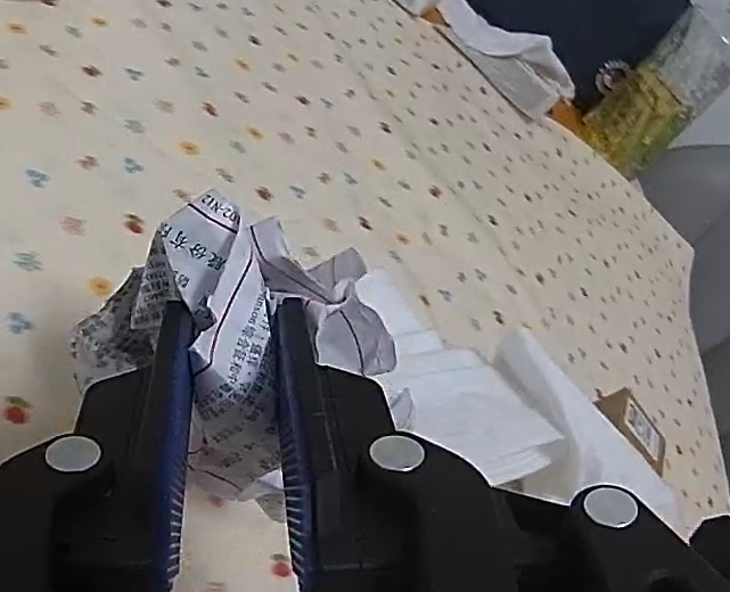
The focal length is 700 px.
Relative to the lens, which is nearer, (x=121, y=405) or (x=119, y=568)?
(x=119, y=568)

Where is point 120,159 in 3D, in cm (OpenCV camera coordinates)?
(-9.0, -4.9, 24.4)

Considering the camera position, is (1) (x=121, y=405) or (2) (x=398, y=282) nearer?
(1) (x=121, y=405)

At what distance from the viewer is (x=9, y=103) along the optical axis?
22.0 centimetres

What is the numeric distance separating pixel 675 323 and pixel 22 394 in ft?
1.689

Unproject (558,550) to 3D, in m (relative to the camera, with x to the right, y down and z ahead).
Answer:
(0.024, 0.031, 0.079)

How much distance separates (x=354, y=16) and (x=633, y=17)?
35.5cm

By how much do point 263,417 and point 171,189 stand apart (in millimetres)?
163

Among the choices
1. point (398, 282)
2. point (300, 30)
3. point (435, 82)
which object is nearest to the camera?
point (398, 282)

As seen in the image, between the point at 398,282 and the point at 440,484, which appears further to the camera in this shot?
the point at 398,282

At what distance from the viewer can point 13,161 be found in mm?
209

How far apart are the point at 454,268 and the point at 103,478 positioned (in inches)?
11.52

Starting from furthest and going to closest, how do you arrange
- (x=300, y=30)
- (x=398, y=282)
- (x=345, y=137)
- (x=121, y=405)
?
(x=300, y=30), (x=345, y=137), (x=398, y=282), (x=121, y=405)

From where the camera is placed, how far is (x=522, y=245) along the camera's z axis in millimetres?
427

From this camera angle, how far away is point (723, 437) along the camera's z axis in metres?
0.731

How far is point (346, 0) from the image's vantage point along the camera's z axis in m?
0.476

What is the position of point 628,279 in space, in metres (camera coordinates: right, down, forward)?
(0.208, -0.005, 0.528)

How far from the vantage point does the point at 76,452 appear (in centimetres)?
7.7

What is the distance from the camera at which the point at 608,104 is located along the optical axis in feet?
2.230

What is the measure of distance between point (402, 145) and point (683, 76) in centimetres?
38.9

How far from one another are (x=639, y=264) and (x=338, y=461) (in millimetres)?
534

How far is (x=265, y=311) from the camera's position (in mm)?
115

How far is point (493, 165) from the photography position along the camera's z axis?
0.470 metres
